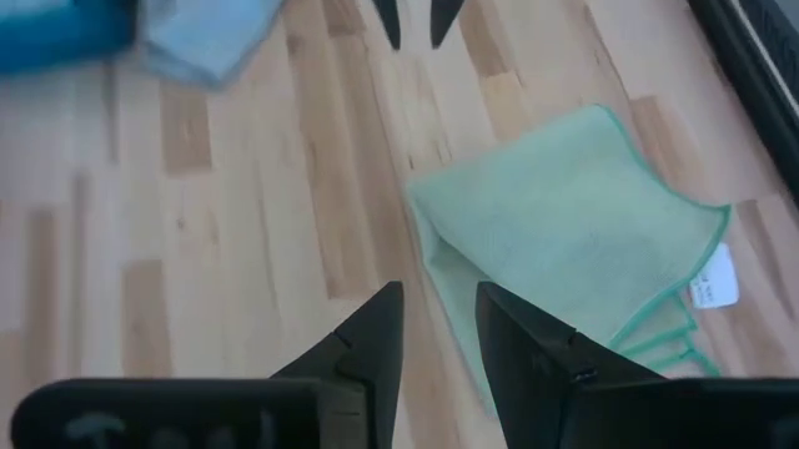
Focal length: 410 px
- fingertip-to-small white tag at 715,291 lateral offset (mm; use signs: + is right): 243
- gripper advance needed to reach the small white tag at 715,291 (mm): 188
